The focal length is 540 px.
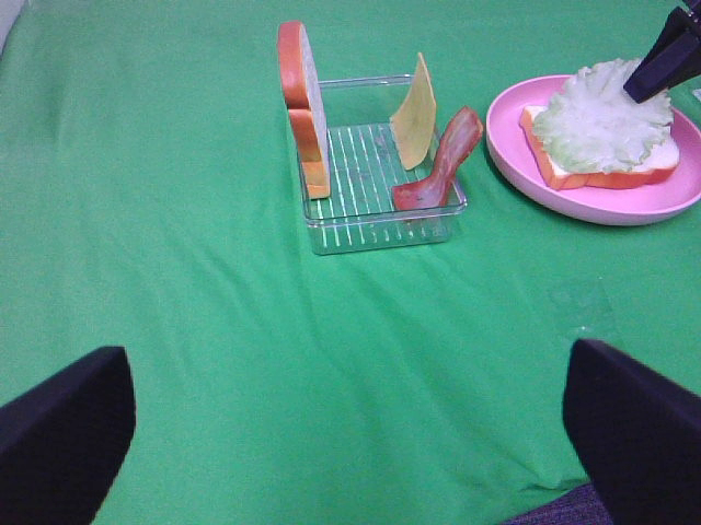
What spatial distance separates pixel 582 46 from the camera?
68.7 cm

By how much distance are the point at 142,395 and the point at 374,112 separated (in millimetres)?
369

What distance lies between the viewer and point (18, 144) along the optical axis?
1.804 ft

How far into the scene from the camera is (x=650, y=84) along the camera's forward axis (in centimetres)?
45.0

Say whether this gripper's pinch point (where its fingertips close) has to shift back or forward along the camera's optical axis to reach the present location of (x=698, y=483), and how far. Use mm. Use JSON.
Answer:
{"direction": "back", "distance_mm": 41}

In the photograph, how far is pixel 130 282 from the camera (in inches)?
17.45

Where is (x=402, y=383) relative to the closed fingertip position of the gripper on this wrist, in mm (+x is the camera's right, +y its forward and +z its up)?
(39, 268, -73)

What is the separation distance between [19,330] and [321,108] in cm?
30.7

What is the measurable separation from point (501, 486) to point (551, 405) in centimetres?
7.0

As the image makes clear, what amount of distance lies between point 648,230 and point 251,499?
40.0 centimetres

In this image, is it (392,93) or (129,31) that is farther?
(129,31)

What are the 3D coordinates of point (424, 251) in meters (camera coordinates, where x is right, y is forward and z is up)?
(0.066, 0.469, -0.011)

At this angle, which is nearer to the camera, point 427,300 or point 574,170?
point 427,300

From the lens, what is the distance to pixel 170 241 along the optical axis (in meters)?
0.472

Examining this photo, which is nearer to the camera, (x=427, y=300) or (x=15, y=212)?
(x=427, y=300)

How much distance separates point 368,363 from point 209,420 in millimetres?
117

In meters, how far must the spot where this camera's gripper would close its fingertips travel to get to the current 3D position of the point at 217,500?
0.266

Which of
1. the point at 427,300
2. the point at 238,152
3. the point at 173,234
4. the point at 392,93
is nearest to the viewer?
the point at 427,300

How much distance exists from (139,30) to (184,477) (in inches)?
22.50

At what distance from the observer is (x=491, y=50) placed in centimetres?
67.8

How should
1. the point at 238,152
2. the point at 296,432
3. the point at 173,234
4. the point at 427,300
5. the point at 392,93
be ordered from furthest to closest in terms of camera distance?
the point at 392,93
the point at 238,152
the point at 173,234
the point at 427,300
the point at 296,432

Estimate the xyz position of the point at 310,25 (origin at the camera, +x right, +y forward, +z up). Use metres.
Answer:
(-0.049, 0.712, 0.280)

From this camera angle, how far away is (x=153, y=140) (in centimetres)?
55.9

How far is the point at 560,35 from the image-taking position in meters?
0.702

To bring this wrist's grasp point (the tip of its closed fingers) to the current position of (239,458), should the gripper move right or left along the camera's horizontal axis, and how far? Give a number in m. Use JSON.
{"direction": "left", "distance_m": 0.071}

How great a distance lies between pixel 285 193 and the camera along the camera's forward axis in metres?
0.512

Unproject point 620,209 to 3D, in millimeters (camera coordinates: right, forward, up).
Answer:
(247, 495, 26)
